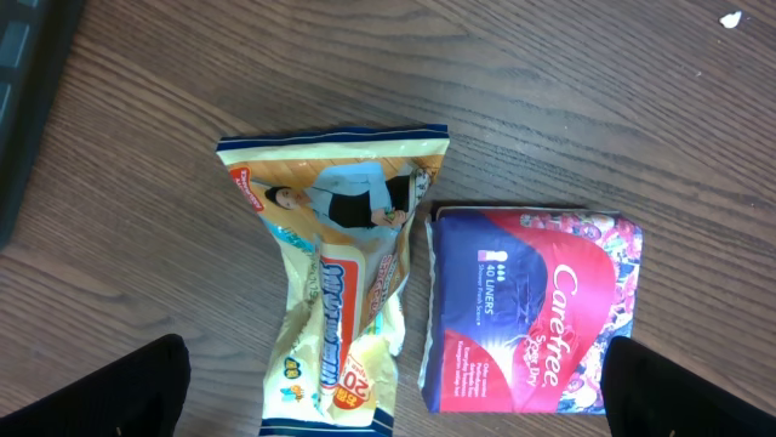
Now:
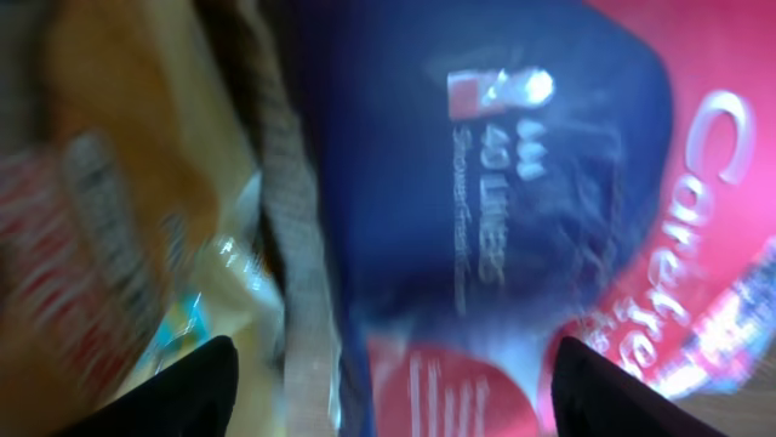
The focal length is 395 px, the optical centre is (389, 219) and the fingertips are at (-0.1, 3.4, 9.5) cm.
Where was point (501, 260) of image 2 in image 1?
[492, 306]
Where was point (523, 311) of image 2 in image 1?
[500, 330]
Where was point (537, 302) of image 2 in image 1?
[506, 327]
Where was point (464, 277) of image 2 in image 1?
[480, 310]
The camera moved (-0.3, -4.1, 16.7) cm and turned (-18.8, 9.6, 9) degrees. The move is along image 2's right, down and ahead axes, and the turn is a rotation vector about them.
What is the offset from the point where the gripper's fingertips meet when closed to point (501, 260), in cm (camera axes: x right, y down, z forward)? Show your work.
Same point in image 1: (492, 306)
Lens distortion: small
Without the rotation = (492, 306) rotated by (18.8, -9.6, -9) degrees = (424, 163)
Disparity in y = 163 - 260 = -97 px
Pixels from centre = 163 - 219 = -56 px
Depth = (focal length × move down - pixels from centre × move ahead) / disparity = (395 × (-4.1) - (-56) × 16.7) / (-97) = (-1619.5 - (-935.2)) / (-97) = -684.3 / (-97) = 7.1 cm
Right of the camera = (x - centre x) × depth / focal length = (501 - 389) × 7.1 / 395 = 2.0 cm
Down from the camera = (y - centre y) × depth / focal length = (260 - 219) × 7.1 / 395 = 0.7 cm
Offset = (right, down, depth) - fingertips = (2.0, 0.7, 7.1) - (-0.1, 3.4, 9.5) = (2.1, -2.7, -2.4) cm
Between the fingers? no
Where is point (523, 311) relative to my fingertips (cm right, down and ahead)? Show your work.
Same point in image 1: (500, 330)
Lens distortion: small
Without the rotation = (500, 330) rotated by (18.8, -9.6, -9) degrees = (434, 184)
Disparity in y = 184 - 311 = -127 px
Pixels from centre = 184 - 219 = -35 px
Depth = (focal length × move down - pixels from centre × move ahead) / disparity = (395 × (-4.1) - (-35) × 16.7) / (-127) = (-1619.5 - (-584.5)) / (-127) = -1035 / (-127) = 8.1 cm
Right of the camera = (x - centre x) × depth / focal length = (523 - 389) × 8.1 / 395 = 2.7 cm
Down from the camera = (y - centre y) × depth / focal length = (311 - 219) × 8.1 / 395 = 1.9 cm
Offset = (right, down, depth) - fingertips = (2.7, 1.9, 8.1) - (-0.1, 3.4, 9.5) = (2.8, -1.5, -1.4) cm
Between the fingers? no
